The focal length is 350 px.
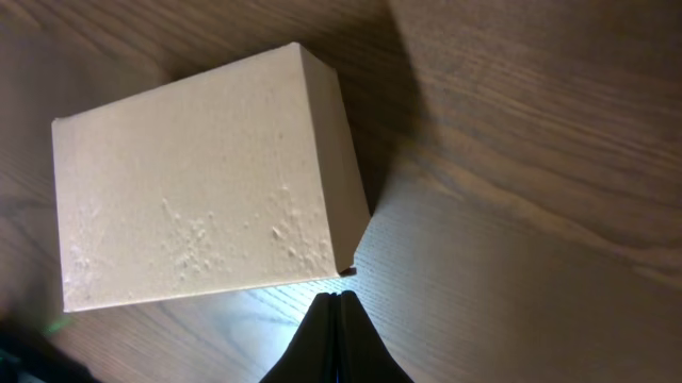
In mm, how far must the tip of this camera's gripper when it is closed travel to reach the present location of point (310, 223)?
107

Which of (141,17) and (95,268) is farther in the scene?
(141,17)

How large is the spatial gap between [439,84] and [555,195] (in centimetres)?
12.8

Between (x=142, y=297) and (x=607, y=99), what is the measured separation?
35.3 cm

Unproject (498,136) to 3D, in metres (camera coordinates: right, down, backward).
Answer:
(0.128, -0.043, -0.276)

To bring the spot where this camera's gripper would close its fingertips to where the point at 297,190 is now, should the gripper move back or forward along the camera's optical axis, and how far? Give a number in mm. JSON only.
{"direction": "forward", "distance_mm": 111}

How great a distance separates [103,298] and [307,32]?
0.820ft

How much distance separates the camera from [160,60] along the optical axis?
327mm

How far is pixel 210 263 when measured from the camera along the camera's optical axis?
20.9 centimetres

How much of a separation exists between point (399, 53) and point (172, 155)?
0.19 m

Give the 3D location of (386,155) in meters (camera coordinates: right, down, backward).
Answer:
(0.042, -0.029, -0.298)

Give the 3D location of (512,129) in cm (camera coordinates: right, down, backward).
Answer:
(13.8, -4.8, -27.3)

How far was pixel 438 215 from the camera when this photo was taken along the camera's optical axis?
0.30m

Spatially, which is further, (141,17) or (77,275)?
(141,17)

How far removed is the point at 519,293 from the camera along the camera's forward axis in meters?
0.29

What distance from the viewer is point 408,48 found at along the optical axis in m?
0.28

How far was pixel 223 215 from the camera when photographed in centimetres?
21.4

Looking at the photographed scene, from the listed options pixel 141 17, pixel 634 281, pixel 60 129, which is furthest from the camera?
pixel 141 17

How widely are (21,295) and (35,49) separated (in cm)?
29.4

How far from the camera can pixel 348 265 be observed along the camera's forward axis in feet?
0.70

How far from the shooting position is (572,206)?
273mm

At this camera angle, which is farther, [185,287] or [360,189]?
[360,189]

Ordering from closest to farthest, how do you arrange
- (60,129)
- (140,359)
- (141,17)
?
(60,129), (141,17), (140,359)

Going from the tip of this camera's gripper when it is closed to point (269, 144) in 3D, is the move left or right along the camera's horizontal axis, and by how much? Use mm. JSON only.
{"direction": "left", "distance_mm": 41}

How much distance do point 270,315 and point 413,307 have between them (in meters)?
0.14

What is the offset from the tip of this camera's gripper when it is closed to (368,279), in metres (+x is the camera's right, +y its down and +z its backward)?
(0.028, 0.048, -0.227)

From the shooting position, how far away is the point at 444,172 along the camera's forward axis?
0.951ft
